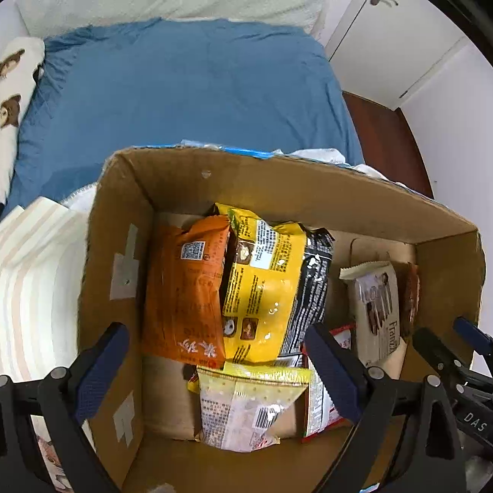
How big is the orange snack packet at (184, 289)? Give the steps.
Actual span: about 10.2 cm
Edge pixels: (182, 362), (187, 231)
Span in the image = sqrt((187 - 182)^2 + (362 - 231)^2) = 131 px
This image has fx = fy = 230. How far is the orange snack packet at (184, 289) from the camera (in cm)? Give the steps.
Distance = focal length * actual span / span in the image = 230 * 10.2 / 131 = 17.9 cm
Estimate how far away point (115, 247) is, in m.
0.13
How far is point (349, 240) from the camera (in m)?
0.22
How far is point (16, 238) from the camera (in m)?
0.22
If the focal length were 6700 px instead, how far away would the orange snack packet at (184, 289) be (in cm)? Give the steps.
Distance = focal length * actual span / span in the image = 6700 * 10.2 / 131 = 521.7 cm
